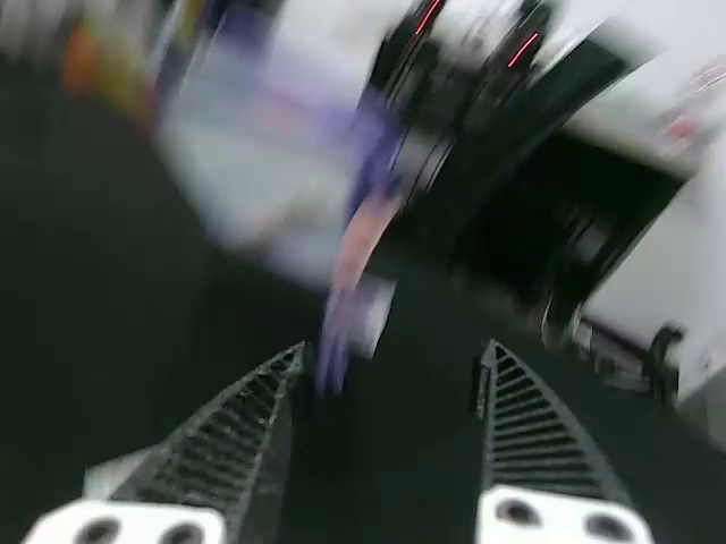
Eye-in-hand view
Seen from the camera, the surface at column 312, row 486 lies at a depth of 29 centimetres.
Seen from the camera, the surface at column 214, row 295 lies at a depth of 37 centimetres.
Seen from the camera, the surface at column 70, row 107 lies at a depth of 49 centimetres.
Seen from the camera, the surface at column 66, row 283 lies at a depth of 34 centimetres.
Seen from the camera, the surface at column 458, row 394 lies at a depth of 37 centimetres.
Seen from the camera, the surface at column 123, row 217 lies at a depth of 40 centimetres.
